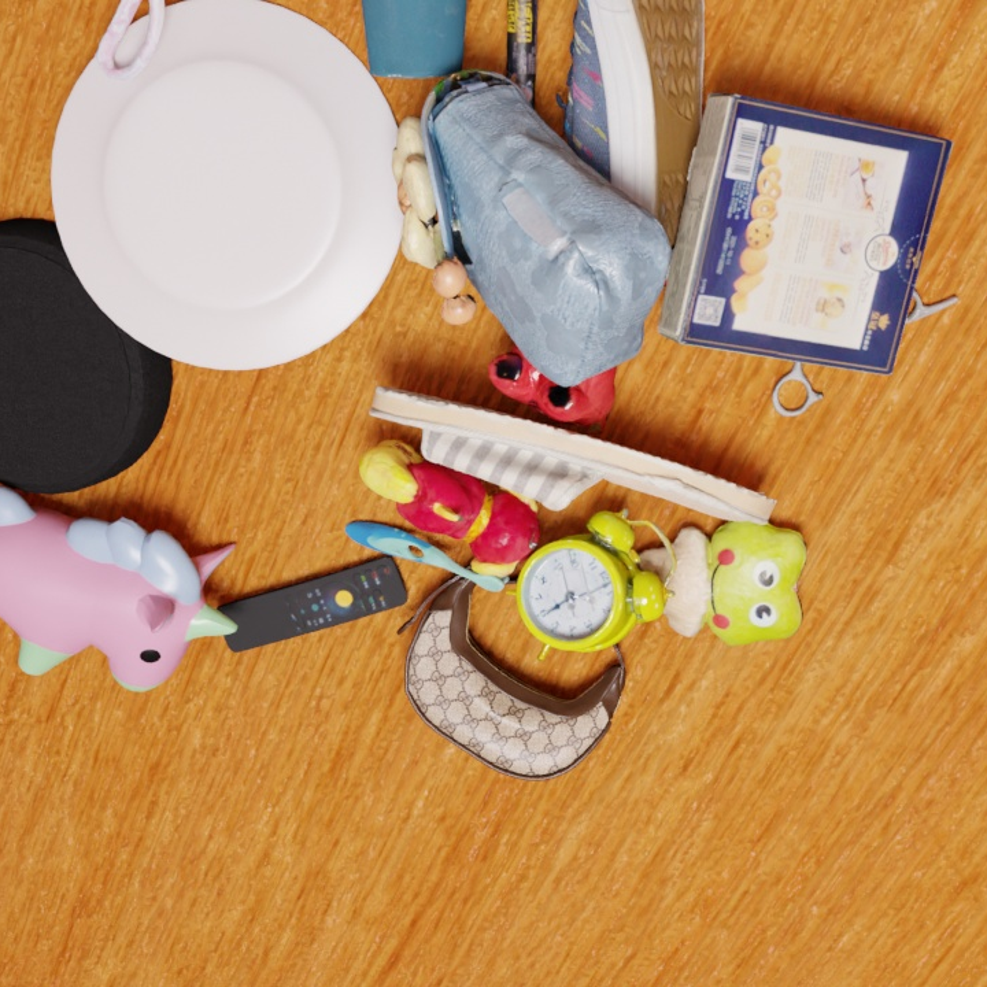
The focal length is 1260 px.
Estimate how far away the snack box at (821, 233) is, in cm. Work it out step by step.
Opposite edges: (829, 115), (780, 359)
Physical size parallel to the image plane ≈ 14.9 cm
Size in pixels = √((829 - 780)² + (359 - 115)²) = 249 px
Depth = focal length × physical size / size in pixels = 1260 × 14.9 / 249 = 75.4 cm
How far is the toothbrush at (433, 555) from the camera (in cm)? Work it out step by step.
Opposite edges: (346, 525), (506, 582)
Physical size parallel to the image plane ≈ 12.2 cm
Size in pixels = √((506 - 346)² + (582 - 525)²) = 170 px
Depth = focal length × physical size / size in pixels = 1260 × 12.2 / 170 = 90.4 cm
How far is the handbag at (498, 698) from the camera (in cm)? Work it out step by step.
Opposite edges: (405, 623), (614, 714)
Physical size parallel to the image plane ≈ 16.7 cm
Size in pixels = √((614 - 405)² + (714 - 623)²) = 228 px
Depth = focal length × physical size / size in pixels = 1260 × 16.7 / 228 = 92.3 cm
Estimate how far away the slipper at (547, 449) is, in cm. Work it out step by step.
Opposite edges: (370, 413), (767, 521)
Physical size parallel to the image plane ≈ 27.1 cm
Size in pixels = √((767 - 370)² + (521 - 413)²) = 411 px
Depth = focal length × physical size / size in pixels = 1260 × 27.1 / 411 = 83.1 cm
